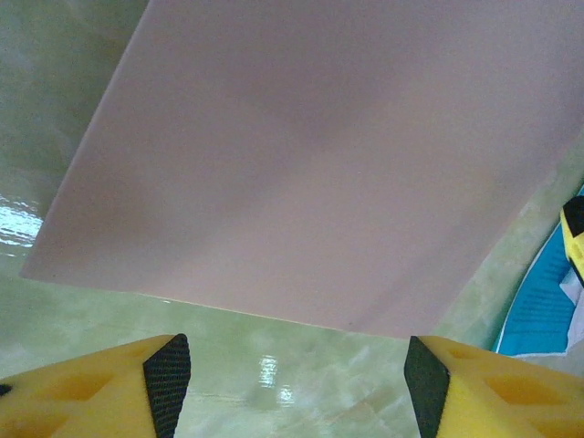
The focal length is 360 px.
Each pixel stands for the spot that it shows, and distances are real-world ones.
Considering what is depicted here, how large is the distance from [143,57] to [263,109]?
0.138ft

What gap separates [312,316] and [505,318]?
20.2cm

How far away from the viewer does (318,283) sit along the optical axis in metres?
0.183

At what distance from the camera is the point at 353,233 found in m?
0.178

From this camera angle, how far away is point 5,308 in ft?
0.395

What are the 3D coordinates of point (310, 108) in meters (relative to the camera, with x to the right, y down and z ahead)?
(0.007, -0.043, 0.138)

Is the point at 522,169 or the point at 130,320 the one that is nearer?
the point at 130,320

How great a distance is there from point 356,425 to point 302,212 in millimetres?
202

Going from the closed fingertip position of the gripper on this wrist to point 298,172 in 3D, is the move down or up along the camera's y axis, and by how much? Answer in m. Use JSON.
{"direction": "up", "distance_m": 0.049}

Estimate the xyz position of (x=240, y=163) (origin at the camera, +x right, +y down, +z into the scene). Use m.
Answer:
(-0.019, -0.021, 0.135)

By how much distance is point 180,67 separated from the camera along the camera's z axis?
11.2 centimetres

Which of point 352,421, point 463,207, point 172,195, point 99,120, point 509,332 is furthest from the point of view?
point 509,332

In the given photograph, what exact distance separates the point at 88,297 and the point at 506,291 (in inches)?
11.57

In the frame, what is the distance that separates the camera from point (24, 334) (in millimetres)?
127

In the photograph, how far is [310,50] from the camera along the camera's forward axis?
0.419 feet

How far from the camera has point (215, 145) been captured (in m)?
0.128

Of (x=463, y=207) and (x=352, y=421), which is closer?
(x=463, y=207)

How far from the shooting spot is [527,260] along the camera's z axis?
279 millimetres

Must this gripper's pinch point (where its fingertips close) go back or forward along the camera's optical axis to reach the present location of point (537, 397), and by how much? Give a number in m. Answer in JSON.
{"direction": "back", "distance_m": 0.030}

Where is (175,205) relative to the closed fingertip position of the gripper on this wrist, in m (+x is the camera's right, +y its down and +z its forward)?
(-0.044, -0.035, 0.036)

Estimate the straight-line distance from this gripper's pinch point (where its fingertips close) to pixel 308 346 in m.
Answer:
0.116

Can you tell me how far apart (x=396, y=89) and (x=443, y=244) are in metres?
0.106

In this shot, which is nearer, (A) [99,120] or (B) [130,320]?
(A) [99,120]

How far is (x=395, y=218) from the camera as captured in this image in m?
0.187

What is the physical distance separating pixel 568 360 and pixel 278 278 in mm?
486

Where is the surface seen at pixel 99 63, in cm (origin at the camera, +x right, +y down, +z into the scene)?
(-5.5, -4.5, 10.2)

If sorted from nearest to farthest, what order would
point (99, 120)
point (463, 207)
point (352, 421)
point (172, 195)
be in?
1. point (99, 120)
2. point (172, 195)
3. point (463, 207)
4. point (352, 421)
